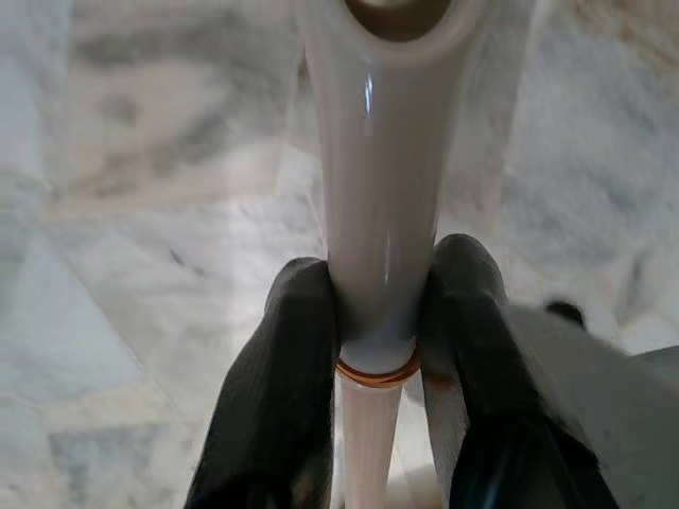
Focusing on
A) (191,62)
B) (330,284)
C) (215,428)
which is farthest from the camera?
(191,62)

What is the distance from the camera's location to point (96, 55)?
59.1 centimetres

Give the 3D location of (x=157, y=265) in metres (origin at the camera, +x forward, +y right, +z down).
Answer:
(0.626, -0.268, 0.017)

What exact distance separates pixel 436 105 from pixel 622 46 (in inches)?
28.63

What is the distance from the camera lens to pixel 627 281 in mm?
657

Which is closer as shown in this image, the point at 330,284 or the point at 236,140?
the point at 330,284

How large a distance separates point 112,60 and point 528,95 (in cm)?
58.2

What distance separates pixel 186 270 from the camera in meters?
0.63

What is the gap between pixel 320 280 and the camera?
3.20 inches

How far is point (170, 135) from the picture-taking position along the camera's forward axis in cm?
60.3

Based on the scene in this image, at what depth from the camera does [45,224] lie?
0.61 metres

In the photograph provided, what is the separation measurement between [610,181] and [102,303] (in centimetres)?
76.7

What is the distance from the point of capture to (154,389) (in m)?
0.65

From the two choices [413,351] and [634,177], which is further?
[634,177]

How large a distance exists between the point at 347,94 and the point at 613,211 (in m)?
0.71

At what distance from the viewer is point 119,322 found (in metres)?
0.64

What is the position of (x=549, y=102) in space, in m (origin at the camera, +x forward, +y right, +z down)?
(0.617, 0.294, -0.217)

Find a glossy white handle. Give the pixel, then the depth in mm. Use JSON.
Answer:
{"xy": [372, 158], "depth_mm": 66}
